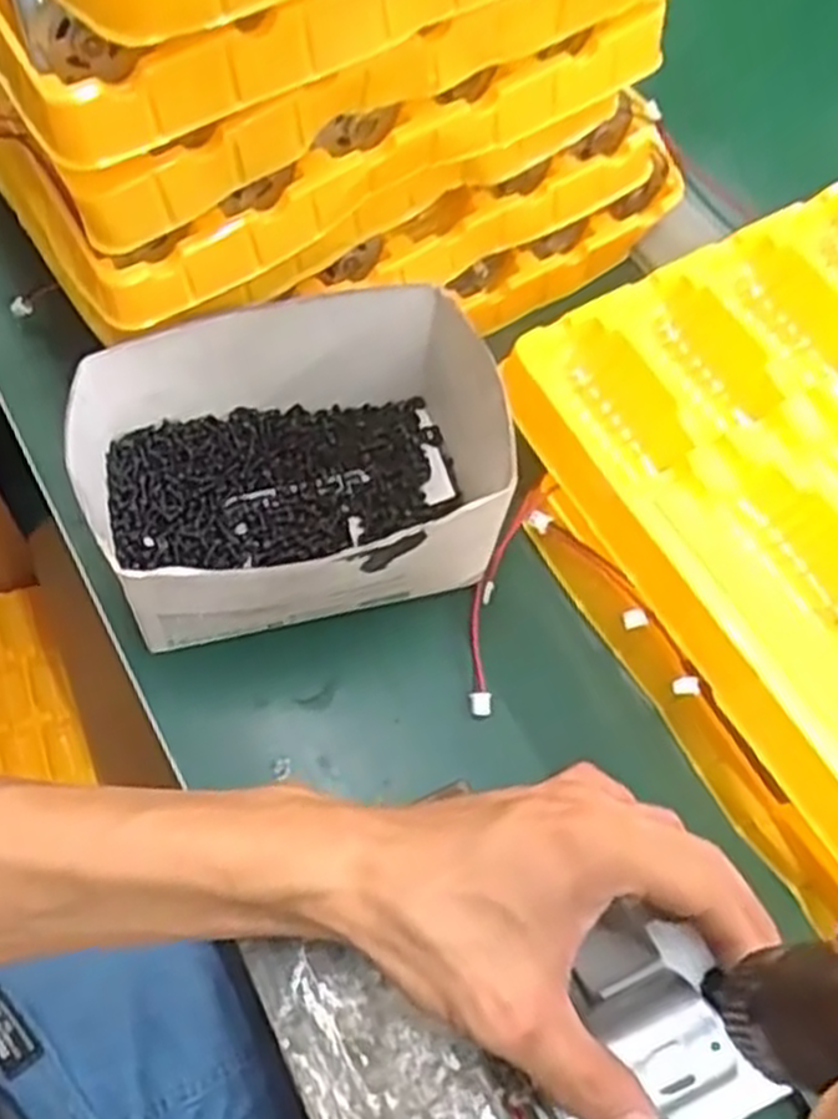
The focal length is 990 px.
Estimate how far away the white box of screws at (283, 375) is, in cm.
38.5
